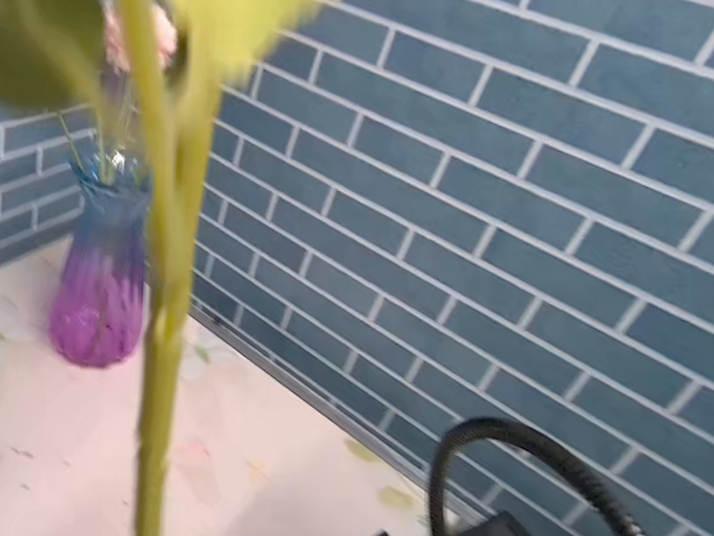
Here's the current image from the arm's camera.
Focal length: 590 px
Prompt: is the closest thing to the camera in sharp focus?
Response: No, it's blurry.

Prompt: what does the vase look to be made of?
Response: Glass, or maybe clear plastic.

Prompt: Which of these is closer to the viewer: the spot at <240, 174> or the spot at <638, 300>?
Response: The spot at <638, 300>

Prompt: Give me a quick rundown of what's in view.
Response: A thick green plant stem with leaves at the top is up close on the left, with a blue-to-purple vase holding a pale pink flower behind it. The vase sits on a pale surface with a faint floral pattern, against a wall of blue brick-pattern tiles with white lines. A black ribbed cable or hose curves up at the bottom right.

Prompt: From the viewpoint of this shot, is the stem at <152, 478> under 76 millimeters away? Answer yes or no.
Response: No

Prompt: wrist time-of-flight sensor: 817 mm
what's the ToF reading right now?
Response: 817 mm

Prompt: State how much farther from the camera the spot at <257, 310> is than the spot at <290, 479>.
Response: 167 millimeters

